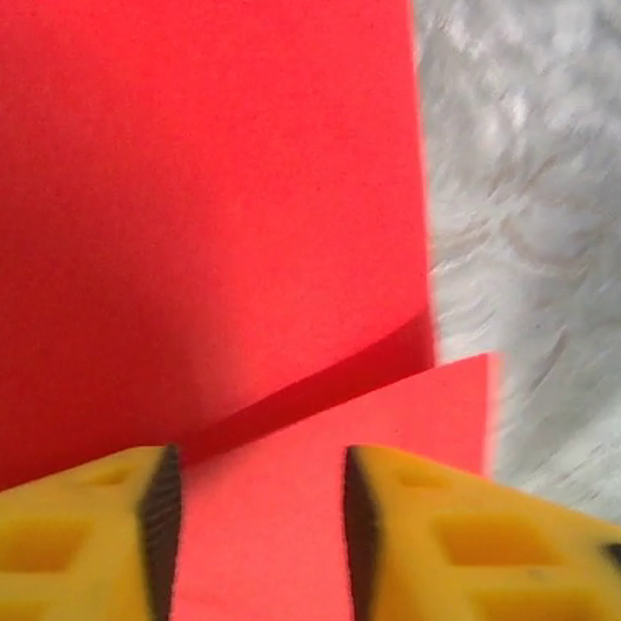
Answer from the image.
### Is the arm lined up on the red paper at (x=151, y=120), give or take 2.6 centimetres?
No.

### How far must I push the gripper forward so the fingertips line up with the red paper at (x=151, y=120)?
About 2.2 centimetres.

